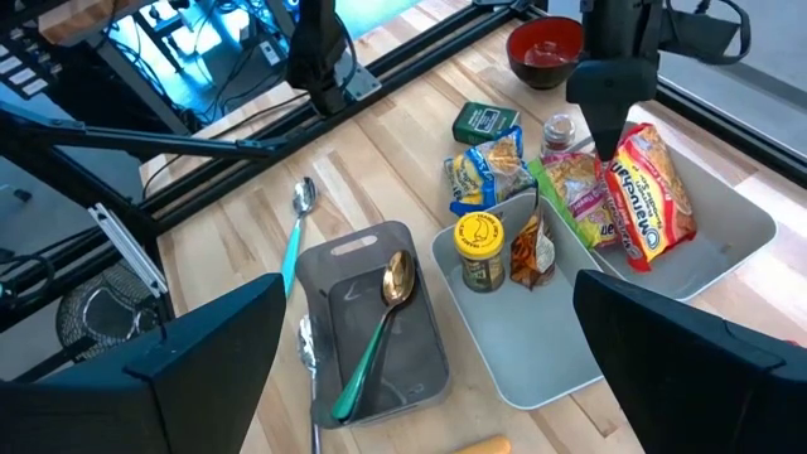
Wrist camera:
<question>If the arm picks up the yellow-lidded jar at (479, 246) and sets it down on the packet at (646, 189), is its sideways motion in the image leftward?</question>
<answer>No.</answer>
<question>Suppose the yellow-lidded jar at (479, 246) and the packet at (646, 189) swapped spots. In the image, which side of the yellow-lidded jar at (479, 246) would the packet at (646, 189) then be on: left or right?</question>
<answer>Left.</answer>
